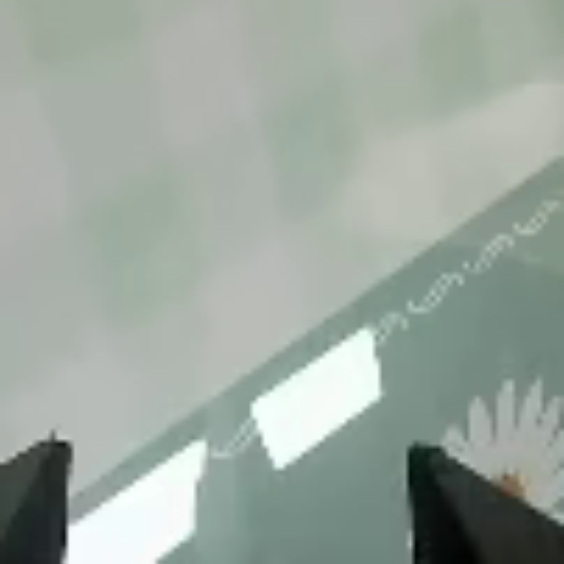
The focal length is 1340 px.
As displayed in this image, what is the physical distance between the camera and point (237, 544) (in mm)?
442

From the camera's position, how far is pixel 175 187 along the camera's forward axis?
15.77 inches

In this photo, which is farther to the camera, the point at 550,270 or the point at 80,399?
the point at 550,270

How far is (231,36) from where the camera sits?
0.41m

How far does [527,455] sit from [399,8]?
0.673 feet

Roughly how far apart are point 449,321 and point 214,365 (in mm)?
121

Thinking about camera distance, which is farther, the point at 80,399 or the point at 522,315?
the point at 522,315

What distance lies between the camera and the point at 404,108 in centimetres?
47.2

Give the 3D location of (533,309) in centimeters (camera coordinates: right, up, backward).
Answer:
(10.3, -1.1, -55.0)

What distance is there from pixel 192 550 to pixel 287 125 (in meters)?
0.14

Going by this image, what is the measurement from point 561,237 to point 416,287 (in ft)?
0.31

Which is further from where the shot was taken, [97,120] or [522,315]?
[522,315]

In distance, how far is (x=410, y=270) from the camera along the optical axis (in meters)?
0.49

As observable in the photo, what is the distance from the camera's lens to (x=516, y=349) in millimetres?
545

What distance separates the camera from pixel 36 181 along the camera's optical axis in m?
0.36

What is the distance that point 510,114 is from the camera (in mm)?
518

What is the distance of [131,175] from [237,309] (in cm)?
6.3

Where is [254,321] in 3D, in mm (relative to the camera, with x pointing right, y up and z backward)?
(-9, -13, -432)

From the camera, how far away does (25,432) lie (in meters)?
0.37

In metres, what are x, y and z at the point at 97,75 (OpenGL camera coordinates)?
(-0.051, 0.058, -0.373)

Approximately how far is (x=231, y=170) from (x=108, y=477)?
101 mm
